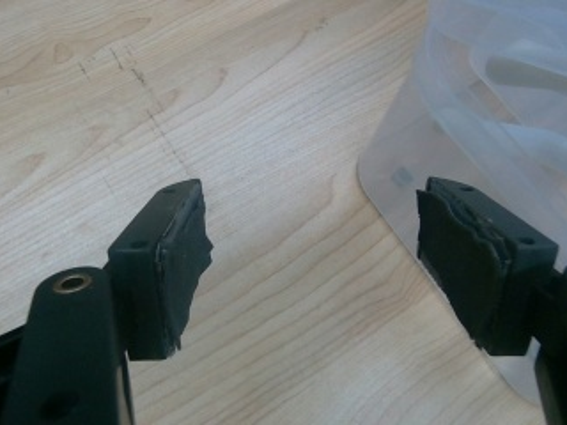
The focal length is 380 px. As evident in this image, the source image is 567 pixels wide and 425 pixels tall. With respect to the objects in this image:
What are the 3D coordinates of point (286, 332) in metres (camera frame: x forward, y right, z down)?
(0.193, 0.001, 0.060)

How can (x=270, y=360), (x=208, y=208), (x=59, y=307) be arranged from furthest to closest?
(x=208, y=208)
(x=270, y=360)
(x=59, y=307)

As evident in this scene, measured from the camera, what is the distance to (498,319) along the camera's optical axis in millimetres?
76

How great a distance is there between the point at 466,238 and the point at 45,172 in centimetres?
21.0

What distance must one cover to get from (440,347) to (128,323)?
0.174 meters

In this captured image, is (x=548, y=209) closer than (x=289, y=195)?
Yes

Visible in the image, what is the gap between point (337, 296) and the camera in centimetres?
20.2

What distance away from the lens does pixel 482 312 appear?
0.260 feet

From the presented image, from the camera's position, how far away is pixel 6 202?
0.198 m

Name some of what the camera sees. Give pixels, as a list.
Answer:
- box wall (550,107)

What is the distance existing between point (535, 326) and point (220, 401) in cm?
14.8

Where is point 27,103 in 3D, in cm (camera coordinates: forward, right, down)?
(21.7, -14.6, -6.2)

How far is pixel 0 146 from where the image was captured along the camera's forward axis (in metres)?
0.207

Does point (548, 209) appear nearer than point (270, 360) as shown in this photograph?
Yes

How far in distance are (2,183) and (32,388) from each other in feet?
0.633

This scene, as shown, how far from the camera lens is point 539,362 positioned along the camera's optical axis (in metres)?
0.072

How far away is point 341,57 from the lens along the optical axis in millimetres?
255

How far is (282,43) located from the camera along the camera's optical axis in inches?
9.93
